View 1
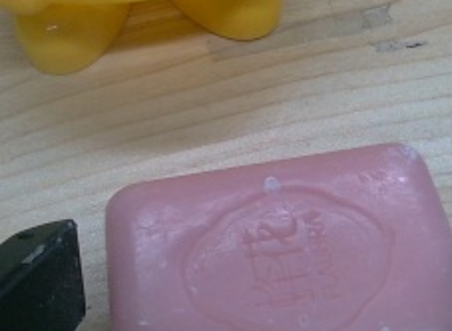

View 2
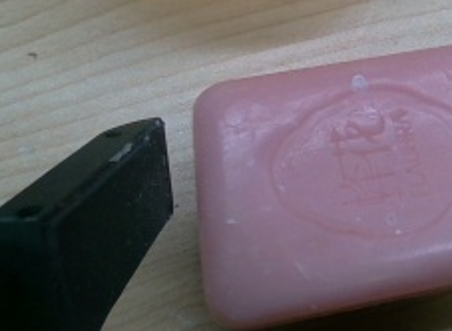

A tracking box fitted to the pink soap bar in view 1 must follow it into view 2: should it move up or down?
up

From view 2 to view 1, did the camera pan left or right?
right

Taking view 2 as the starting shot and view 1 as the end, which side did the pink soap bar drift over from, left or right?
right

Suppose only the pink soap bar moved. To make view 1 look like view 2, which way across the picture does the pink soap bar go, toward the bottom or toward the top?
toward the top

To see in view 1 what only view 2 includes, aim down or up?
down

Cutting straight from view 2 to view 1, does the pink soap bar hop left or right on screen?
left

